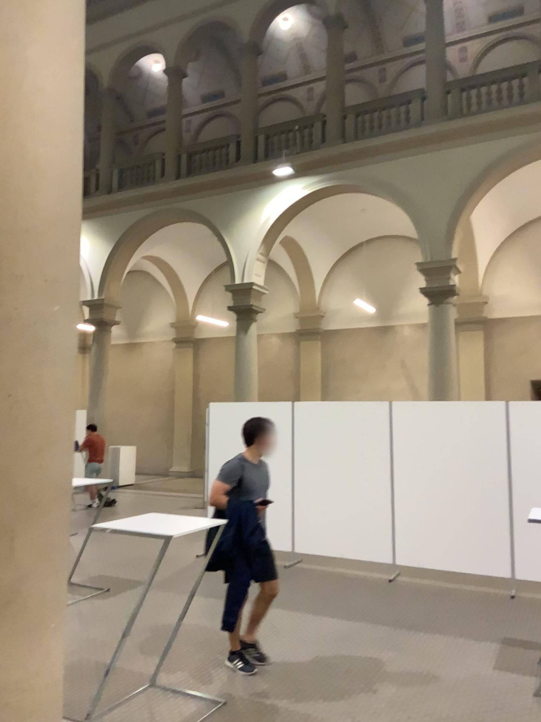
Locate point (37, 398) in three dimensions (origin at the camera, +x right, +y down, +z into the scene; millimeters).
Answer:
(-957, 183, 2457)

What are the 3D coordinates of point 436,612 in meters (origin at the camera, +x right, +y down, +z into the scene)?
(1.39, 2.15, 4.98)

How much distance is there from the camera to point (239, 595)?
4016mm

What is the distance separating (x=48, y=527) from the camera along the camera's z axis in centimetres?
245

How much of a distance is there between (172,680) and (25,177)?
125 inches

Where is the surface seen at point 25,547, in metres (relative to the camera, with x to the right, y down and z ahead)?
(-0.97, 0.77, 2.38)

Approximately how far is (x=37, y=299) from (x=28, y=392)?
1.27 feet

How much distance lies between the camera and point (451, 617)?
4871 mm

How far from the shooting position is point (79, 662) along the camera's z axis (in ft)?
13.5

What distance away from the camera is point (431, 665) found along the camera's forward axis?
13.5 feet

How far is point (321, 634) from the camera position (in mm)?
4609

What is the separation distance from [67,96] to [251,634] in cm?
351

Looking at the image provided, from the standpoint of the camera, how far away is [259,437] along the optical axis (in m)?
4.22

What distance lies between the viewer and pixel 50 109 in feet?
8.54

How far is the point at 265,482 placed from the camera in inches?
167
